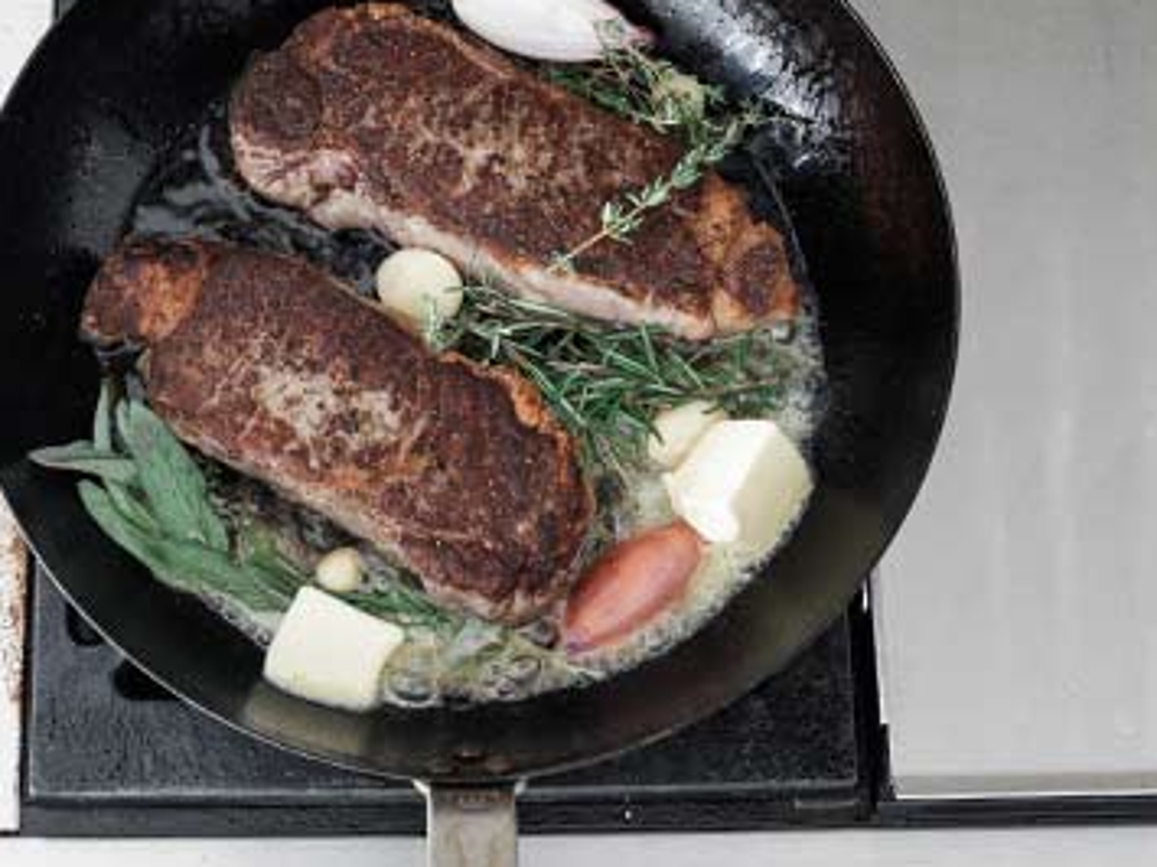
**Determine whether the seared steak at x=497, y=174 is wider than 10 cm.**
no

**In the real world, how long is the seared steak at x=497, y=174?**
18.4 cm

**Width of the cube of butter at x=741, y=484 greater than 7 cm?**
no

**How distant is the cube of butter at x=741, y=484 from the seared steak at x=497, y=174?**
12.2 cm

